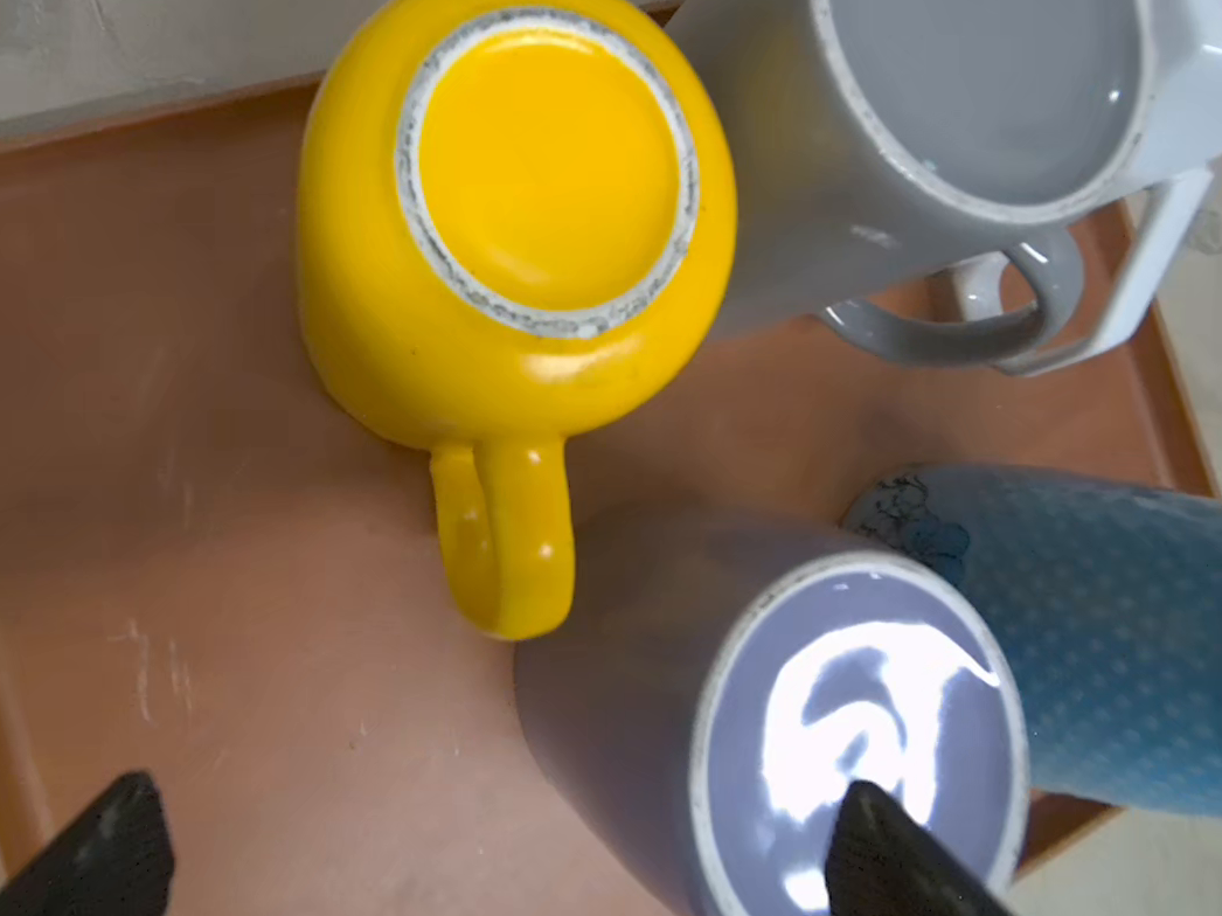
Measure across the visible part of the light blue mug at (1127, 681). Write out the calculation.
Real span ≈ 6.6 cm
Edges: (1106, 800), (1161, 491)
Apparent span = √((1161 - 1106)² + (800 - 491)²) = 314 px
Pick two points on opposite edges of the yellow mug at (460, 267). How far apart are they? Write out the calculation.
Real span ≈ 6.9 cm
Edges: (299, 187), (675, 374)
Apparent span = √((675 - 299)² + (374 - 187)²) = 420 px
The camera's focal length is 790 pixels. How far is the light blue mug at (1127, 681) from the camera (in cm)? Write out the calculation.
Depth = focal length · real span / apparent span = 790 · 6.6 / 314 = 16.6 cm
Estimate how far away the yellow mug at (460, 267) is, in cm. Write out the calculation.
Depth = focal length · real span / apparent span = 790 · 6.9 / 420 = 13.0 cm
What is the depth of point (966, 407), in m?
0.266
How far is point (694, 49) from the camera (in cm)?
16.2
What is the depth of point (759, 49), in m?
0.138
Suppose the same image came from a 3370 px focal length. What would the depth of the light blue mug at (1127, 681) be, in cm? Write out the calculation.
Depth = focal length · real span / apparent span = 3370 · 6.6 / 314 = 70.8 cm
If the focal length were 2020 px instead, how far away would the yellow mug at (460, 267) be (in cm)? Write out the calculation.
Depth = focal length · real span / apparent span = 2020 · 6.9 / 420 = 33.2 cm
